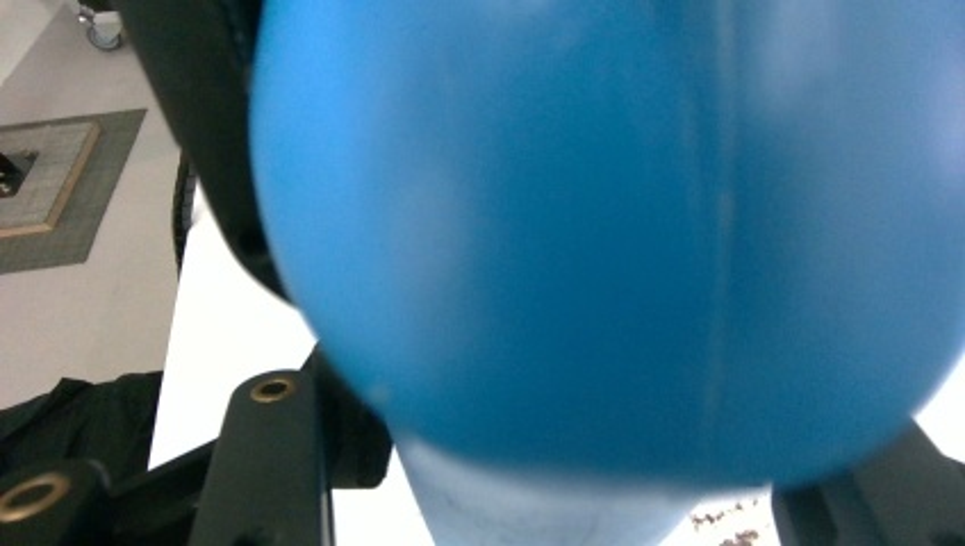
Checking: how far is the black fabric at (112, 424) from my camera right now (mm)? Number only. 330
